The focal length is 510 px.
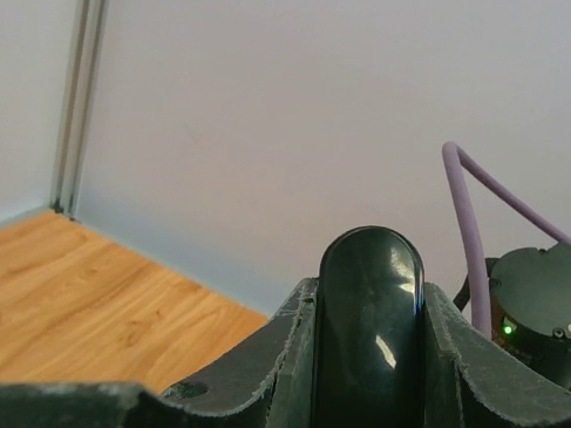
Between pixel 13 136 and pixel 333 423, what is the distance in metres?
0.828

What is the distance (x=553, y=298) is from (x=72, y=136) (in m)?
0.852

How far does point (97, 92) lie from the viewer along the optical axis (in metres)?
0.884

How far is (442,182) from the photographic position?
0.711 m

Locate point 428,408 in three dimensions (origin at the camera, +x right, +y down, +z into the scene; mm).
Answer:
(31, 42, 104)

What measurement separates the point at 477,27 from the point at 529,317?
0.532 m

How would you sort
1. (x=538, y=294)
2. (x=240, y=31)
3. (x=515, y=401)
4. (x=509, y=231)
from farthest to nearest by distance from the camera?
(x=240, y=31), (x=509, y=231), (x=538, y=294), (x=515, y=401)

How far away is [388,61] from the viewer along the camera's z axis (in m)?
0.690

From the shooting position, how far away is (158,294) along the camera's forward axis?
0.796m

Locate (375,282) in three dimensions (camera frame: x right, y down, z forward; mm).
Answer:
(22, 16, 120)

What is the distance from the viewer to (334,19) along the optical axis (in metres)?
0.702

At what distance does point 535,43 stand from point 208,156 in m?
0.512

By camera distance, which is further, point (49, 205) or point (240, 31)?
point (49, 205)

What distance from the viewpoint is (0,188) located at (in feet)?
2.754

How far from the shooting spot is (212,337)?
2.444ft

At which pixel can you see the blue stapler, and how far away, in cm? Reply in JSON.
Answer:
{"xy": [369, 286], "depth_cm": 12.0}

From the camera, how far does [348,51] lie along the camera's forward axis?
2.319ft

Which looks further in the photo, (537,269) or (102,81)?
(102,81)
